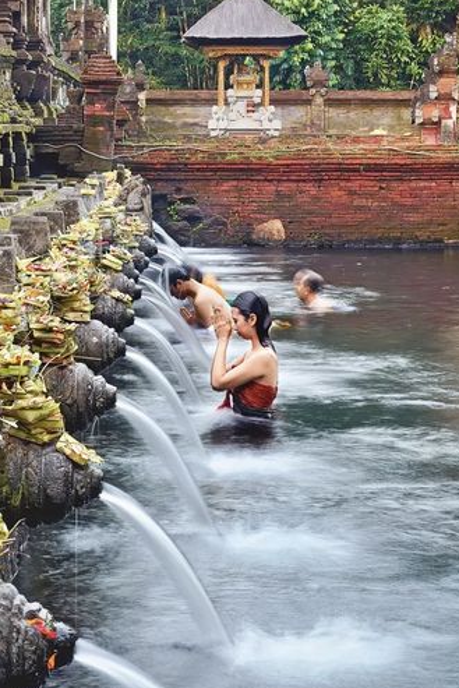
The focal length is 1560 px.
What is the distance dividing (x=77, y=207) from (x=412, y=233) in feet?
43.6

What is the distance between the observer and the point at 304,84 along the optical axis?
1518 inches

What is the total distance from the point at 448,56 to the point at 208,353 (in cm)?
1689

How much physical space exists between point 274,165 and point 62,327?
18.4m

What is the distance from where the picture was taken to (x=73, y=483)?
5.72 m

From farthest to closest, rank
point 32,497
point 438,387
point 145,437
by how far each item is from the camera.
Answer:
point 438,387 → point 145,437 → point 32,497

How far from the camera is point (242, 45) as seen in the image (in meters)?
34.3

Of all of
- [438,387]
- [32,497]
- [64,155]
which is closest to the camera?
[32,497]

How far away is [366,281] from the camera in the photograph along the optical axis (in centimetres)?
2027

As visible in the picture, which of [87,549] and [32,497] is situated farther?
[87,549]

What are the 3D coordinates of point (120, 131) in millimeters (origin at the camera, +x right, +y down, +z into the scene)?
(-1925, -3752, 27455)

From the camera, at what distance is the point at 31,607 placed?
13.6 ft

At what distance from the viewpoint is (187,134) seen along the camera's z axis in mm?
30739

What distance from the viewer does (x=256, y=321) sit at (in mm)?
9833

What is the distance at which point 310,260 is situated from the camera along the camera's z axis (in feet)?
76.6

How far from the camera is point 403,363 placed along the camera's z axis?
13.6 metres

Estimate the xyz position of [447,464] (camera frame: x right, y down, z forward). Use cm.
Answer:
(134, 74, 964)

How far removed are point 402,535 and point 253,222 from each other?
17823 mm

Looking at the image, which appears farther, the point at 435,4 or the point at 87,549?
the point at 435,4

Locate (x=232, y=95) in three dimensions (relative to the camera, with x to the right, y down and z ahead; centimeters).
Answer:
(6, -526, 3291)

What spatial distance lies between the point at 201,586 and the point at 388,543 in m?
1.26

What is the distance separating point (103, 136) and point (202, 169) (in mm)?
2738

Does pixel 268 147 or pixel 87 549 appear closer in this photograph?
pixel 87 549
